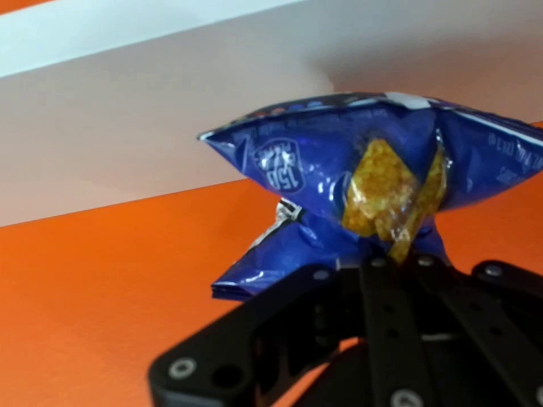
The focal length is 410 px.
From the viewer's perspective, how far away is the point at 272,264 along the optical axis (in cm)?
15.7

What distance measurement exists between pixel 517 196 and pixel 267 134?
203 mm

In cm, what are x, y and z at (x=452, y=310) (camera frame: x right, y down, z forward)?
(4.2, 2.5, 9.4)

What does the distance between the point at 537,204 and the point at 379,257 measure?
18.6 centimetres

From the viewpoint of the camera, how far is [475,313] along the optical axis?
9.2 centimetres

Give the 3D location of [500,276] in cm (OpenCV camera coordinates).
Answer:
(6.4, 2.1, 11.2)

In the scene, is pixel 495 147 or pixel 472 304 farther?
pixel 495 147

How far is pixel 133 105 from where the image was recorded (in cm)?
18.8

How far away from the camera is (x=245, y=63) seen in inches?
6.57

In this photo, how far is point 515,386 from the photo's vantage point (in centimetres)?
6.9

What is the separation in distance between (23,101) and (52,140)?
3.7 cm

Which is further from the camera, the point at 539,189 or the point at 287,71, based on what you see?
the point at 539,189

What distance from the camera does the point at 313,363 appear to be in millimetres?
118

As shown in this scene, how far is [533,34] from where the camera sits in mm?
171

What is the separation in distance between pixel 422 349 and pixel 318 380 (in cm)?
2.2

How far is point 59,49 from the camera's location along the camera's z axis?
15.4 cm

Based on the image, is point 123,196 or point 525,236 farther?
point 123,196

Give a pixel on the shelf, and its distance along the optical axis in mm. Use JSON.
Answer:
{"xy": [107, 124], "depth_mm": 202}
